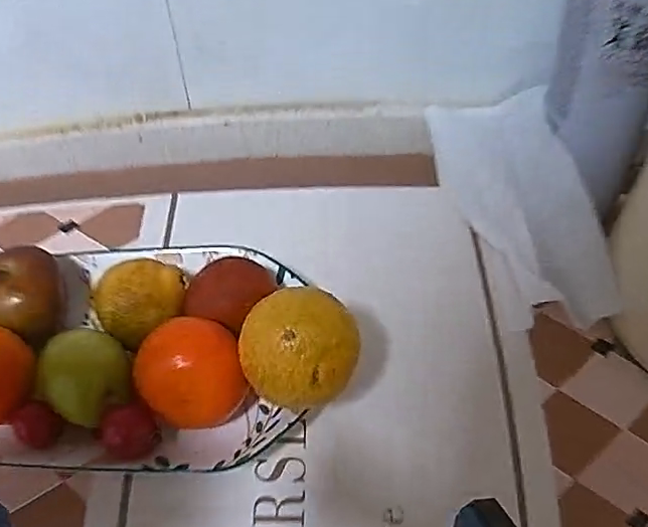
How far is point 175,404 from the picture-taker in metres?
0.312

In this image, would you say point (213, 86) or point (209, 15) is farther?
point (213, 86)

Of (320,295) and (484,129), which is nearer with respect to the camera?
(320,295)

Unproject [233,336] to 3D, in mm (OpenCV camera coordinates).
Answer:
(-49, 40, 335)

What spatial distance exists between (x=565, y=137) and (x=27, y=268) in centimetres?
37.0

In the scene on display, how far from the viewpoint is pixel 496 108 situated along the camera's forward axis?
0.478 m

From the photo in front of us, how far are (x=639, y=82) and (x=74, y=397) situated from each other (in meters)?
0.396

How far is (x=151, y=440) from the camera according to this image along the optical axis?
0.313 m

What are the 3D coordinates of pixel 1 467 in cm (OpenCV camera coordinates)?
(-19.7, 12.3, 33.1)

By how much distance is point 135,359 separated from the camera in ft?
1.116

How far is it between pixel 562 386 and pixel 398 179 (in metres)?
0.208

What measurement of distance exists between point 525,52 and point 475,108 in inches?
2.53

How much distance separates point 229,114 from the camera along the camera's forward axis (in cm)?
48.1

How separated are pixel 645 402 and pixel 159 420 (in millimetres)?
309

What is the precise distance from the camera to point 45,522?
0.310m

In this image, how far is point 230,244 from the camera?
0.448 m

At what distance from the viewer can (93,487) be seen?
326mm

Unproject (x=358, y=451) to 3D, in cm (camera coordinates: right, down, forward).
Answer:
(2.1, 10.6, 34.5)

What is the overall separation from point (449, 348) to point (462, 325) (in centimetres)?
2.1

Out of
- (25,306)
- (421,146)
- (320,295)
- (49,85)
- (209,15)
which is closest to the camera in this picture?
(320,295)

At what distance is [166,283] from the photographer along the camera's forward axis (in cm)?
35.4

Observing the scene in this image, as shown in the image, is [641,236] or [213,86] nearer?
[641,236]

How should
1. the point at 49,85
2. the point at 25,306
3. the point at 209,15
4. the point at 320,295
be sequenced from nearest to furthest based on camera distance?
the point at 320,295 → the point at 25,306 → the point at 209,15 → the point at 49,85
